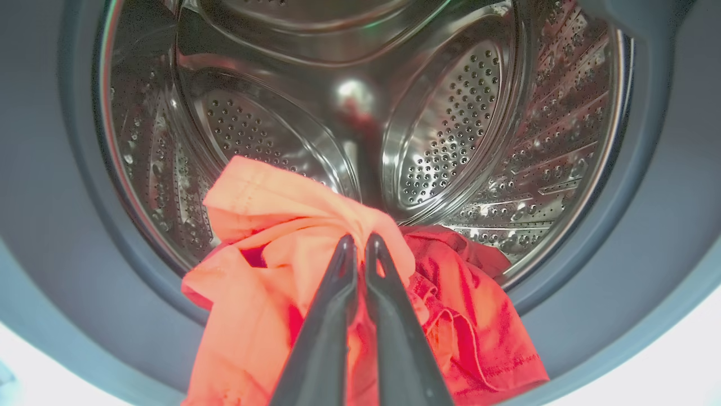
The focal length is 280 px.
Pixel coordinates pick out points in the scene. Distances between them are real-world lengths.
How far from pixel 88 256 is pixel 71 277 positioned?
0.020 m

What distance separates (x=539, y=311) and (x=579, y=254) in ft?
0.148

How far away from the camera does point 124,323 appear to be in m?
0.166

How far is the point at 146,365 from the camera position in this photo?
165 mm

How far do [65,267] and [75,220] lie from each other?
0.031 m

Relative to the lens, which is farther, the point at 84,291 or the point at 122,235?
the point at 122,235

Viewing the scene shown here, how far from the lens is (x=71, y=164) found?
6.15 inches

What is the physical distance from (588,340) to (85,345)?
27.0cm

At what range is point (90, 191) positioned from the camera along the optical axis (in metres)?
0.174

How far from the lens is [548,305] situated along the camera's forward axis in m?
0.166

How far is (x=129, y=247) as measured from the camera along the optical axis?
19.9 centimetres

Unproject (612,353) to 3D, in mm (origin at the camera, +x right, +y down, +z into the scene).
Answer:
(122, 67, 129)

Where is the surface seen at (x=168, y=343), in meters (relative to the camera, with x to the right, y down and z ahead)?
(-0.134, 0.087, 0.185)

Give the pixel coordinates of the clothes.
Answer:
(315, 265)

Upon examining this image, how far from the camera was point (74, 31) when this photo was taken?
0.440ft

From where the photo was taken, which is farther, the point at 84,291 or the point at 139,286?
the point at 139,286

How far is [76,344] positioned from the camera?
0.452ft
